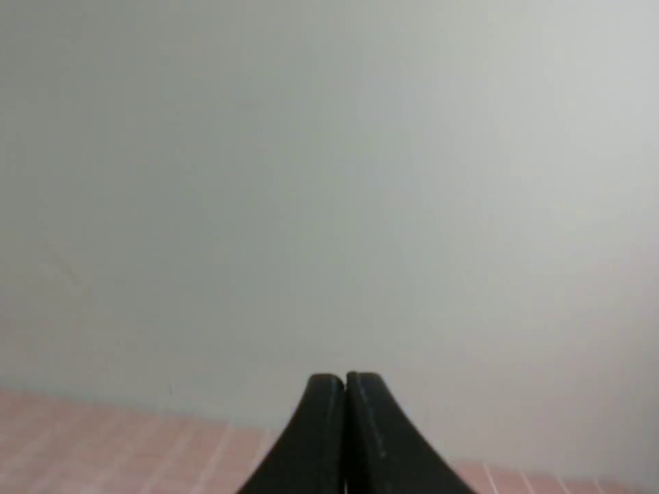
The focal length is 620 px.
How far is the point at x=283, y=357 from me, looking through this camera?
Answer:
I'd estimate 61.0 centimeters.
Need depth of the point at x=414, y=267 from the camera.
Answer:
Close to 58.4 centimeters.
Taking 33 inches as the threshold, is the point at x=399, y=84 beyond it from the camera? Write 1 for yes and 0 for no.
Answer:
0
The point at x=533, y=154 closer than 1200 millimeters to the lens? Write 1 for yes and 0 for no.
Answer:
1
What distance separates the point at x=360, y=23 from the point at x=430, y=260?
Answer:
Looks like 22.0 centimeters.
